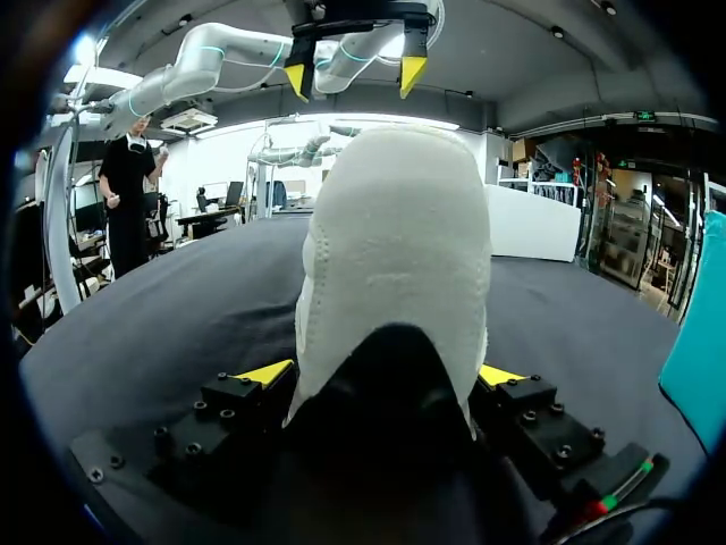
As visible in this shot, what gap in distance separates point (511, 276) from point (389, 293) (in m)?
0.327

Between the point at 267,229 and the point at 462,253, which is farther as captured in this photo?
the point at 267,229

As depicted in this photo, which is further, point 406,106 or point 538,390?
point 406,106

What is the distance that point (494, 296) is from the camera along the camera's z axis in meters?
0.252

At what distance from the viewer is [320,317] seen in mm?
69

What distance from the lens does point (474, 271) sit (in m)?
0.068

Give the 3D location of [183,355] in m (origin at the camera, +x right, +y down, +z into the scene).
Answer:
(-0.140, 0.054, 0.120)

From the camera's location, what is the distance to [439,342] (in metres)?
0.068

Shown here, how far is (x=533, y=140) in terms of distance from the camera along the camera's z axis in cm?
341.2

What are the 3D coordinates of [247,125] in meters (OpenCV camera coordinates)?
(-2.816, -3.282, 3.718)

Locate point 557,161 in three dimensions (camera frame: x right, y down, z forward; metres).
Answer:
(2.433, -1.610, 2.288)

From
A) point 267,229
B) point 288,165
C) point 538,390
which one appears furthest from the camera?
point 288,165

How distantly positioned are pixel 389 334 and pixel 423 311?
12 millimetres

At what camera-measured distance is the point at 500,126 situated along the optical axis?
3865 mm

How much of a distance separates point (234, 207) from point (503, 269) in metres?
2.269

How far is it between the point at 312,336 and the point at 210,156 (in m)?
6.115

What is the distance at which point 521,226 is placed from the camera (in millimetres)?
425

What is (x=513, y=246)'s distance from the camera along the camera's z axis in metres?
0.441

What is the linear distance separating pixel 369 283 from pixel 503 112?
5.655 meters

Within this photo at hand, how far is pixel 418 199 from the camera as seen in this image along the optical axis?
6.7 cm

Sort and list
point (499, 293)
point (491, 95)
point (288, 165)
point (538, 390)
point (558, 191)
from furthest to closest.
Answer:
1. point (491, 95)
2. point (558, 191)
3. point (288, 165)
4. point (499, 293)
5. point (538, 390)

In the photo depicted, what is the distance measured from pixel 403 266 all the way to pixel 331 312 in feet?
0.081

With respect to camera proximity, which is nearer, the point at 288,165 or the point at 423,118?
the point at 288,165
